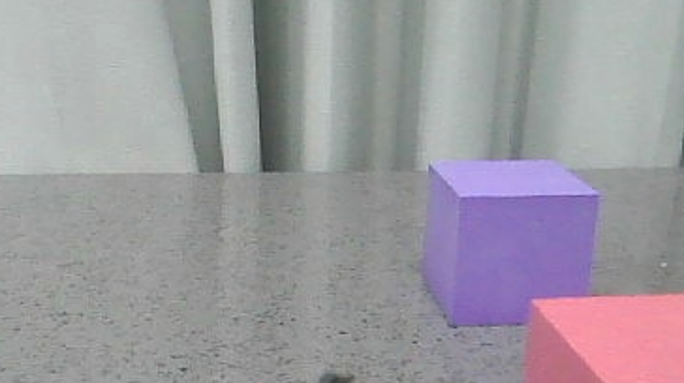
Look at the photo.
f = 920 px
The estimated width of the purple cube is 79 millimeters.
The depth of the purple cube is 392 millimeters.
